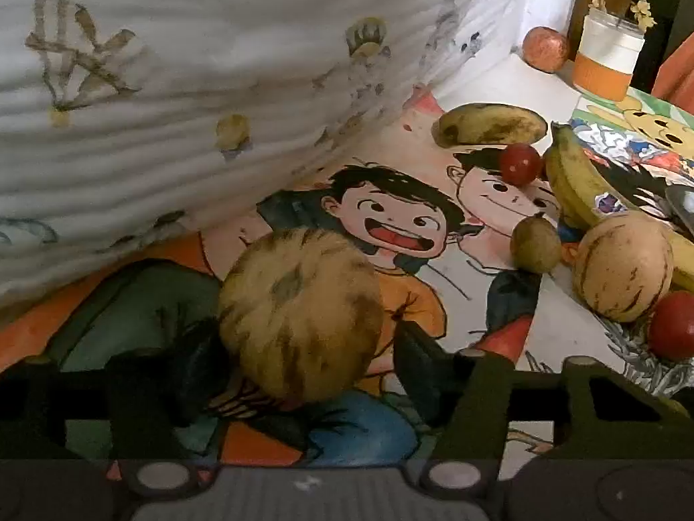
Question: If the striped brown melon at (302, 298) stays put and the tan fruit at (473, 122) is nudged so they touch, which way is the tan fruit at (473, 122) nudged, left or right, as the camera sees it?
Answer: left

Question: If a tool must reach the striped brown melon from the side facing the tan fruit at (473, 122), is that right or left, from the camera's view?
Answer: right

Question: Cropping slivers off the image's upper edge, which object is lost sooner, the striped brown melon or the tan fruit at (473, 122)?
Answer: the tan fruit

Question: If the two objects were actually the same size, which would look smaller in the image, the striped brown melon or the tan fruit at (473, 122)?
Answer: the tan fruit

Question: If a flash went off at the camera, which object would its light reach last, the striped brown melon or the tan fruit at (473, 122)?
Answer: the tan fruit

